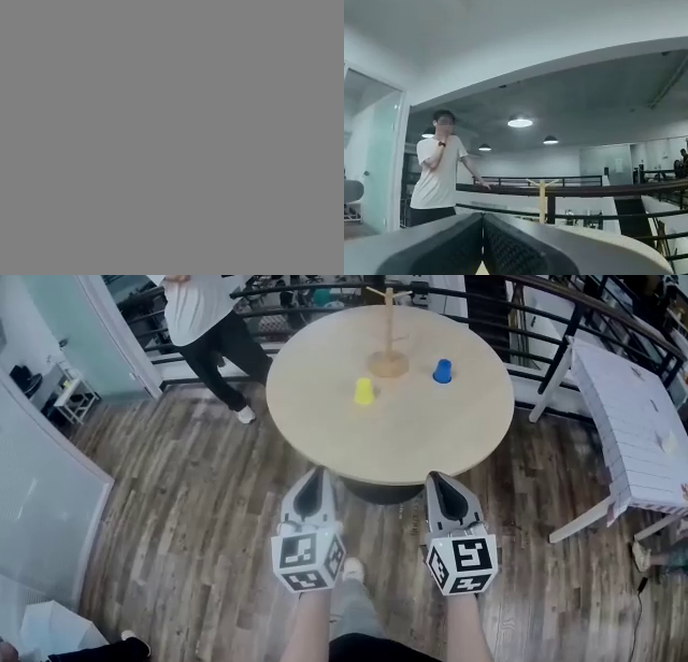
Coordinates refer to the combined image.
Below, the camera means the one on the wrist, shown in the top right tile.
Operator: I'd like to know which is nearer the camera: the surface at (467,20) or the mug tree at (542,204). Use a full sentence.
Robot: Depth-wise, of the surface at (467,20) and the mug tree at (542,204), the nearer is the mug tree at (542,204).
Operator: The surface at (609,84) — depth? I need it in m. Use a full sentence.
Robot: The surface at (609,84) is at a depth of 4.481 m.
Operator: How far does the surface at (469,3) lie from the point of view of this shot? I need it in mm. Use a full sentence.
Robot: From where the picture was taken, the surface at (469,3) is about 2037 mm away.
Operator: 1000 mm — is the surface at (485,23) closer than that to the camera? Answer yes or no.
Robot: no
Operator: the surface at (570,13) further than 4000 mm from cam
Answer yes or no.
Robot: no
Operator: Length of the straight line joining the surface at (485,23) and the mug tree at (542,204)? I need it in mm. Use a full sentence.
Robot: The surface at (485,23) and the mug tree at (542,204) are 2356 mm apart.
